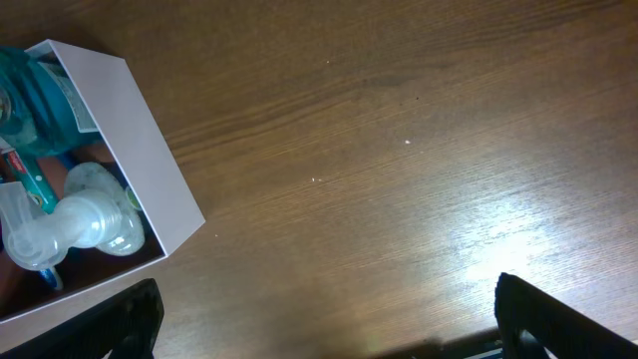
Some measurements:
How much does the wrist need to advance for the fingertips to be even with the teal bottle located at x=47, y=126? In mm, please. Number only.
149
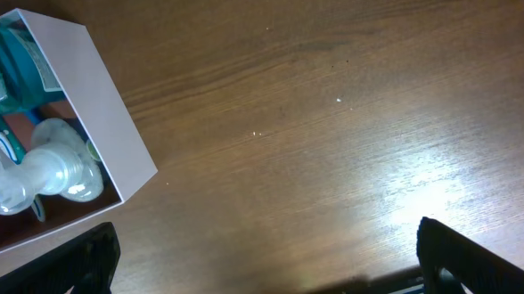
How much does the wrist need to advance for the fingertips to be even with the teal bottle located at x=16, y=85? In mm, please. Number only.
149
